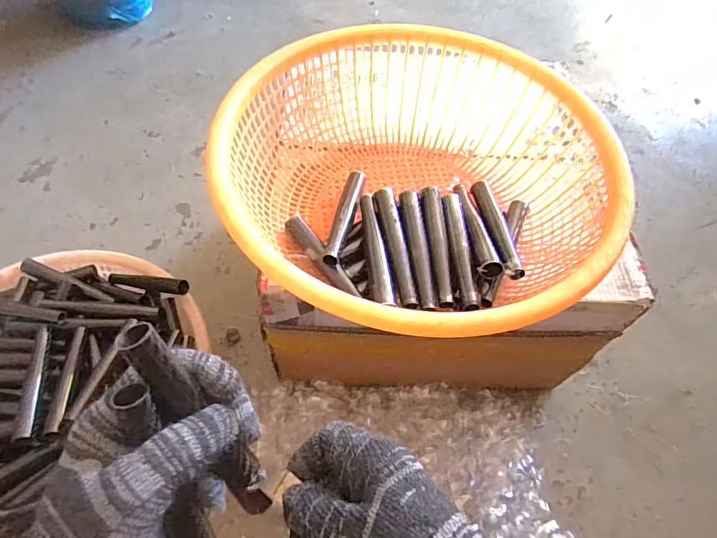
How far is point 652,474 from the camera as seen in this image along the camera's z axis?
70.1 cm

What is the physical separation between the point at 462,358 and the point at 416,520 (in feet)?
1.587

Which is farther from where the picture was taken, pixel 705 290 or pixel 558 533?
pixel 705 290

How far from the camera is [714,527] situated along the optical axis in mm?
665

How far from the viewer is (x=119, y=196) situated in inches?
36.18

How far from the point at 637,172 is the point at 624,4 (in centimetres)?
63.9

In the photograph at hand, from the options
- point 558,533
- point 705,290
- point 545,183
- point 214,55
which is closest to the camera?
point 545,183

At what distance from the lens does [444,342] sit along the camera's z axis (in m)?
0.701

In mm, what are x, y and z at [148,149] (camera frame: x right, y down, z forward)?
(-445, -253, 984)

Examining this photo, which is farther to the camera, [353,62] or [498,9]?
[498,9]

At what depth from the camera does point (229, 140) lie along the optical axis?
18.05 inches

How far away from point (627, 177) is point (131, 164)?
0.904 meters

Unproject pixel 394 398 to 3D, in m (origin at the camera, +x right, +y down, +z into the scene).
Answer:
(0.054, 0.195, 0.696)

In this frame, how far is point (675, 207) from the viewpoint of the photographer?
95.9 cm

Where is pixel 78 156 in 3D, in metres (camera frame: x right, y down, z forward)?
(-0.586, -0.235, 0.972)

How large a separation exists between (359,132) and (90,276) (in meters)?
0.459

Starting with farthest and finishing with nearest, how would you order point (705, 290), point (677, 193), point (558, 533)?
point (677, 193)
point (705, 290)
point (558, 533)

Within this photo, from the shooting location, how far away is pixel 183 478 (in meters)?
0.213

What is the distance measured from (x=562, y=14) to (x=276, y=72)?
1142mm

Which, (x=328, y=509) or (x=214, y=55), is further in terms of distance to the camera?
(x=214, y=55)

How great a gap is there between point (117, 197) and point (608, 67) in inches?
47.99

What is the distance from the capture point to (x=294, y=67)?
0.535 metres

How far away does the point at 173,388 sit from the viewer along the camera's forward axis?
222 millimetres
